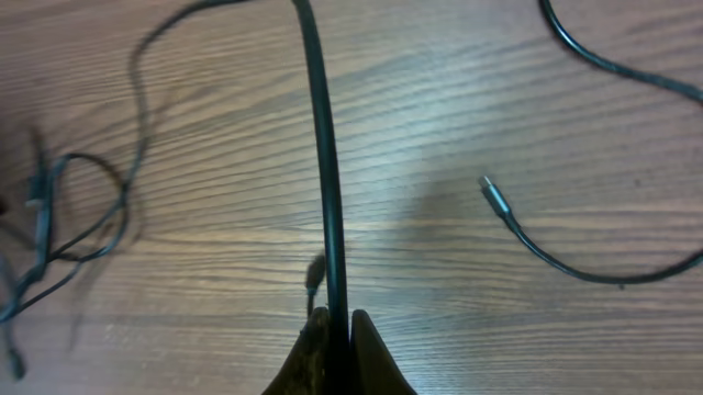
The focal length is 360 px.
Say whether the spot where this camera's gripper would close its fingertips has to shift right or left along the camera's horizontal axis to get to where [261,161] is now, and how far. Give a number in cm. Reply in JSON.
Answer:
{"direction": "left", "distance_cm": 6.8}

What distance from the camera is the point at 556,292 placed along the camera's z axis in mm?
247

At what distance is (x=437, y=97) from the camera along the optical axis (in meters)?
0.251

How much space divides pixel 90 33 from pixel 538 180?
0.381 m

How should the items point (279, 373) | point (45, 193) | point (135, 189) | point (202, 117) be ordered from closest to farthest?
1. point (279, 373)
2. point (202, 117)
3. point (135, 189)
4. point (45, 193)

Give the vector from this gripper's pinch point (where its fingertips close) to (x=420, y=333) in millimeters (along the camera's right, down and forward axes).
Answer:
(55, 69, 175)

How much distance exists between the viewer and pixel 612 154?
0.232 meters

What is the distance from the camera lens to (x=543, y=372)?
9.98 inches

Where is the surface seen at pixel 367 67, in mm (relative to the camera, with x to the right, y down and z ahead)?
(14, -93, 259)

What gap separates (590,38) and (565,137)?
2.52 inches

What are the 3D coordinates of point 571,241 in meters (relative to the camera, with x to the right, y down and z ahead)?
(0.153, 0.031, 0.242)

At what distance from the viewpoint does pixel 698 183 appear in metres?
0.224

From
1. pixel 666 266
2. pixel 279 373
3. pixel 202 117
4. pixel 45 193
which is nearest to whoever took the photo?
pixel 279 373

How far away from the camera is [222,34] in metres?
0.280

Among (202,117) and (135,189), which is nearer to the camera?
(202,117)

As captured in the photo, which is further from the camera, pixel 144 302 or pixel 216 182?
pixel 144 302

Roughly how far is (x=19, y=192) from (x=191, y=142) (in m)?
0.195

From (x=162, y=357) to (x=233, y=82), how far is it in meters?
0.253

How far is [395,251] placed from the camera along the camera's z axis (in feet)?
0.880

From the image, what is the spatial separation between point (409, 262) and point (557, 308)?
10.7 centimetres

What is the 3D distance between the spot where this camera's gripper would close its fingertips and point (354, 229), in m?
0.179

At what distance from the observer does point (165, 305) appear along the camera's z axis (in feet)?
1.037

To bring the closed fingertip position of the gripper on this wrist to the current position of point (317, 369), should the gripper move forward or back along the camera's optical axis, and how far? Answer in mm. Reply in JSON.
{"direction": "back", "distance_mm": 33}

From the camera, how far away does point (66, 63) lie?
313 mm

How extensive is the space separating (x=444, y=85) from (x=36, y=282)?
1.368 ft

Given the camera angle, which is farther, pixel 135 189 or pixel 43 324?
pixel 43 324

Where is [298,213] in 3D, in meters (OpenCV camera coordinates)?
(-0.039, 0.014, 0.281)
